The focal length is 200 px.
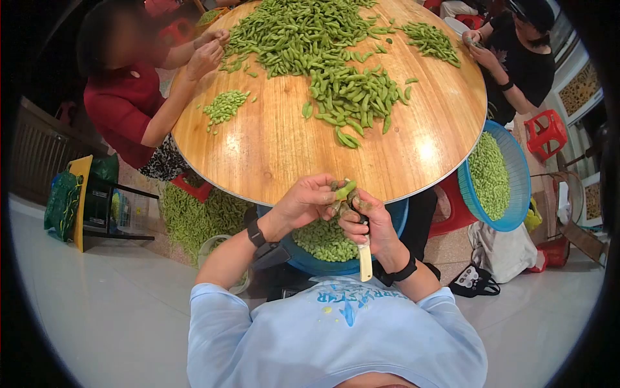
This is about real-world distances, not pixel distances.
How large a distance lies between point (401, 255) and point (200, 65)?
655mm

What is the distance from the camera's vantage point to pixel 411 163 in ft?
1.26

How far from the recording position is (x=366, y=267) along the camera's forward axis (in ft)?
1.05

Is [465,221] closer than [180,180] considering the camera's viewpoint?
Yes

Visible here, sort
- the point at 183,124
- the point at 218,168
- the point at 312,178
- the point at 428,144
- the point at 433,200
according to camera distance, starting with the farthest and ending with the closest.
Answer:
the point at 433,200, the point at 183,124, the point at 218,168, the point at 428,144, the point at 312,178

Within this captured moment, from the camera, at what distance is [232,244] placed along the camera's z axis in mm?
324

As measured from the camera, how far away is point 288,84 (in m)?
0.46

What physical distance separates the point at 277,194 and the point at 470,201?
0.59 m

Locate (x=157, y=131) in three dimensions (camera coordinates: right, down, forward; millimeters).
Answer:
(-467, -168, 442)

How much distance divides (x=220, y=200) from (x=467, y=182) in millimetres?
1192

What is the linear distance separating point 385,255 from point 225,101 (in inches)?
20.06

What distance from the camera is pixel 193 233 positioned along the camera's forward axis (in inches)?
45.36

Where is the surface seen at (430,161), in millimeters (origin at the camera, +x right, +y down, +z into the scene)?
(256, -56, 378)

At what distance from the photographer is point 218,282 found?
312mm

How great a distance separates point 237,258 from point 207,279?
87 millimetres

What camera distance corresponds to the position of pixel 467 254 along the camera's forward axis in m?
0.95

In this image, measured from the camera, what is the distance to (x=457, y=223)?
2.197 feet

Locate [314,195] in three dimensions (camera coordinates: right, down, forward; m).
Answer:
(0.002, 0.014, 0.315)

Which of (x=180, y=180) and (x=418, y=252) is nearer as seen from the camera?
(x=418, y=252)

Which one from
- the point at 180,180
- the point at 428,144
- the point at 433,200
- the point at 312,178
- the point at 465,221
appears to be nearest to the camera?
the point at 312,178

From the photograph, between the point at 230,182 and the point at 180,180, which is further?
the point at 180,180

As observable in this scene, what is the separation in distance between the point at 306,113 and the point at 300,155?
0.10 m

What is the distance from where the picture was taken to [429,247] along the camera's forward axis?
39.18 inches
